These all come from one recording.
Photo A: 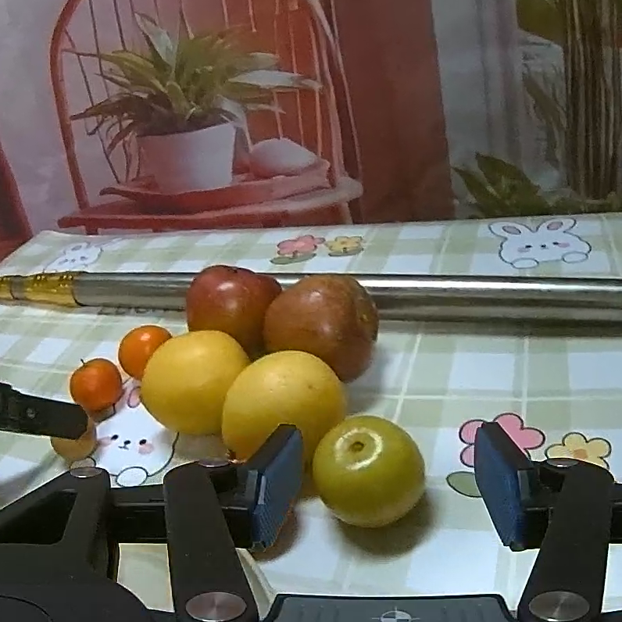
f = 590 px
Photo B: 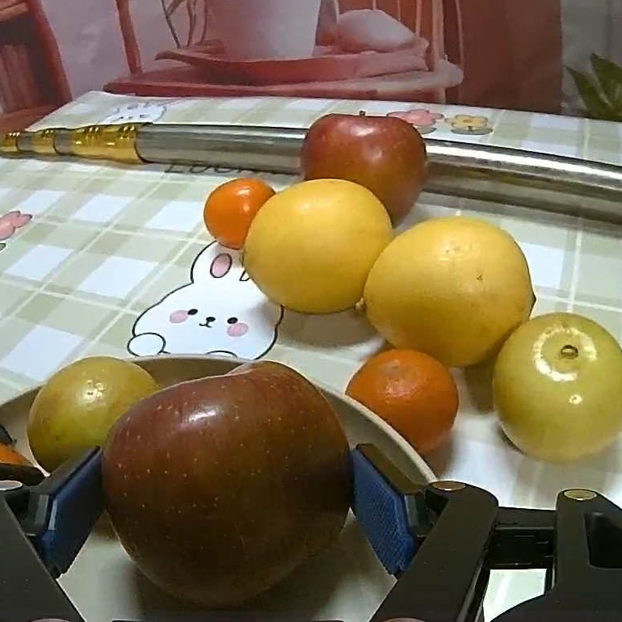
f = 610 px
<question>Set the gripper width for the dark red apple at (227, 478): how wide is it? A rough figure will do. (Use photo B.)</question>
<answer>5 cm</answer>
